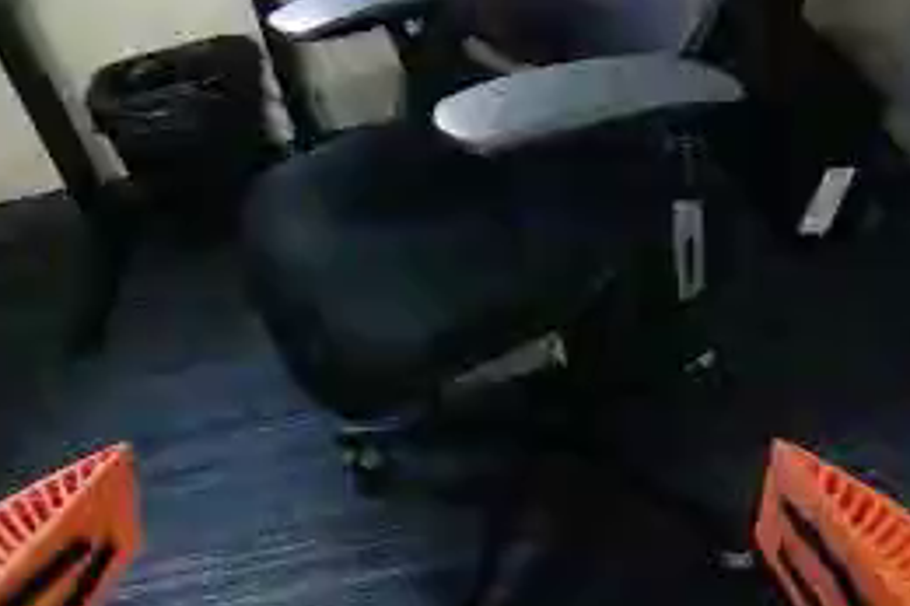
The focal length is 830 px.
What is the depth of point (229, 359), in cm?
167.8
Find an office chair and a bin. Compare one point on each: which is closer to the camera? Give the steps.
Office chair: pixel (593, 1), depth ≈ 87.0 cm
Bin: pixel (183, 120), depth ≈ 183.8 cm
Depths: 87.0 < 183.8
Answer: office chair
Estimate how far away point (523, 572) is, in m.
1.183
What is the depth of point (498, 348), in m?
0.863
